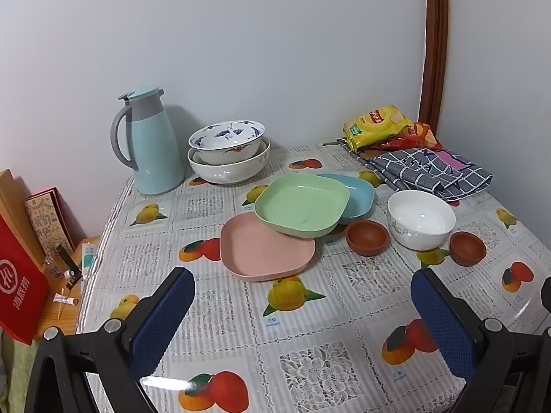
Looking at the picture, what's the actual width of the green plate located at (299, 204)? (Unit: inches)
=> 5.7 in
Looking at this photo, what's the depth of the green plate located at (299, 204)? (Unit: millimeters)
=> 449 mm
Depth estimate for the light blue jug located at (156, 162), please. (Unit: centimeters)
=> 51.1 cm
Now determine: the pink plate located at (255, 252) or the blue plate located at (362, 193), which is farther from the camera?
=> the blue plate
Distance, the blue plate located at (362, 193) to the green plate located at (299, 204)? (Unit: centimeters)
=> 14.6 cm
